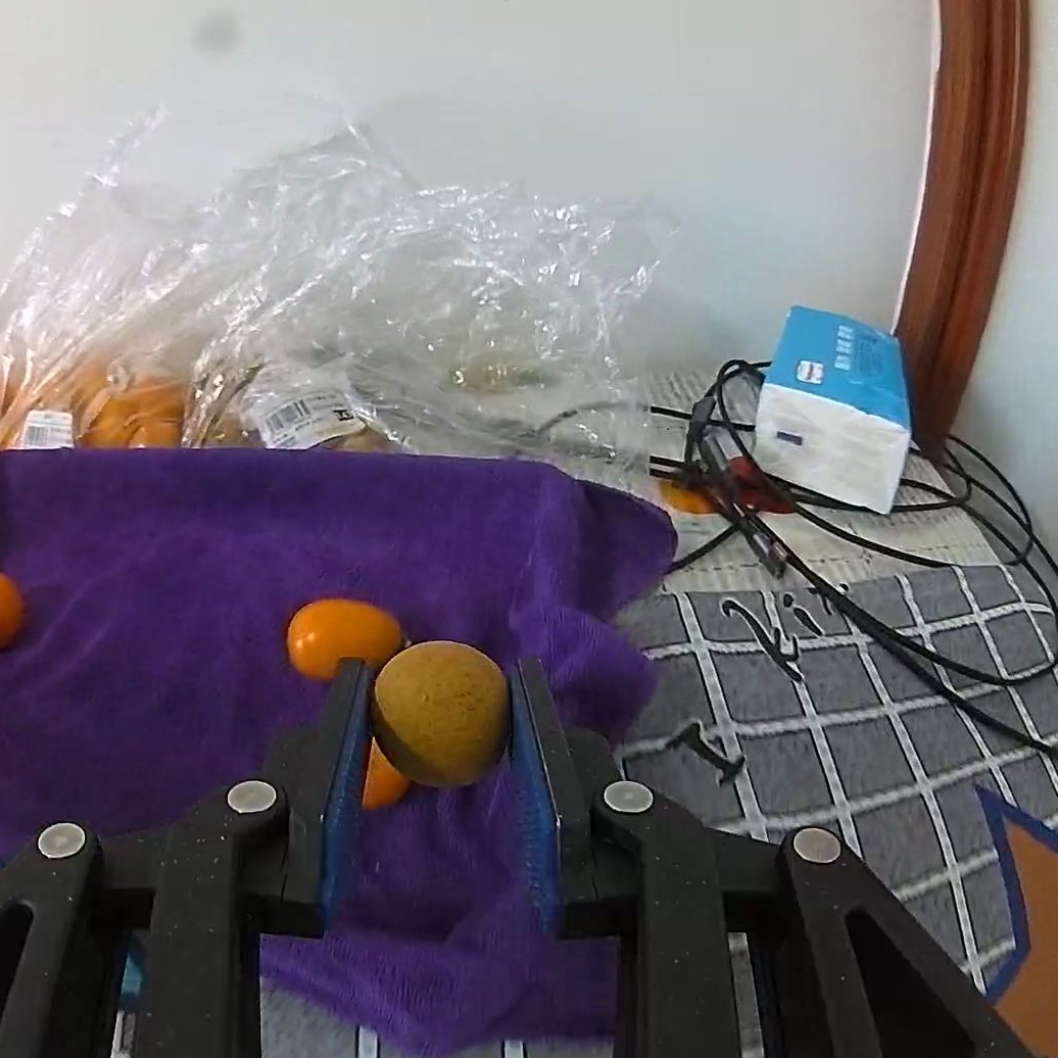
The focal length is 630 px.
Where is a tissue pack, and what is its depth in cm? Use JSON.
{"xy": [836, 421], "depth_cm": 27.7}
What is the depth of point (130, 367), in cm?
36.0
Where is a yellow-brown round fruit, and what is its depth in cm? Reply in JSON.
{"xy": [438, 714], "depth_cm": 10.4}
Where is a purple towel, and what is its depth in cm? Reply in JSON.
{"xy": [181, 559], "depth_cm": 28.8}
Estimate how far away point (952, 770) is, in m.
0.174
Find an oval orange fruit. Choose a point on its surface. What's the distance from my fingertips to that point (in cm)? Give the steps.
Where the fingertips would meet: at (445, 690), depth ≈ 12.9 cm
Oval orange fruit: at (344, 635), depth ≈ 22.0 cm
Forward = object depth - fingertip depth = 22.0 - 12.9 = 9.1 cm
Right of the fingertips ≈ -3.5 cm
Down from the fingertips ≈ 0.6 cm
Total distance = √(forward² + right² + down²) = √(9.1² + (-3.5)² + 0.6²) = 9.8 cm
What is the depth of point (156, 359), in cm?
36.4
